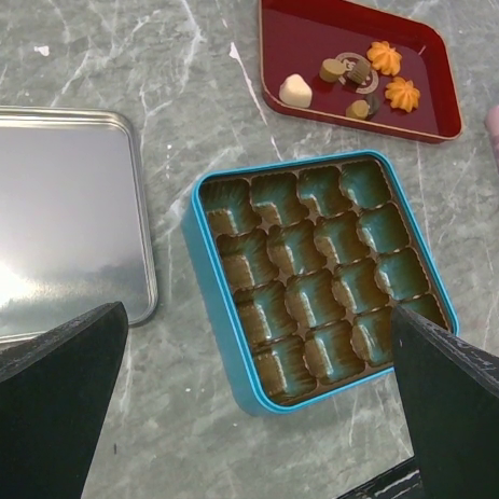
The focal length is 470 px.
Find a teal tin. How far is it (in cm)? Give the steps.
Location: (312, 259)
Edge pixels: (207, 310), (417, 226)
Size in pixels = sqrt((417 - 207)^2 + (310 - 226)^2) = 226 px
Actual size ≈ 19.3 cm
Depth = focal length * actual size / size in pixels = 470 * 19.3 / 226 = 40.1 cm
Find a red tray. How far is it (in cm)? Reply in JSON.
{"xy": [312, 29], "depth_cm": 52.4}
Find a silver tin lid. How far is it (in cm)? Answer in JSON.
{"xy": [4, 243], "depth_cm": 34.0}
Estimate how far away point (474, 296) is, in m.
0.473
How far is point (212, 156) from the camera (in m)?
0.423
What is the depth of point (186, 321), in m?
0.366
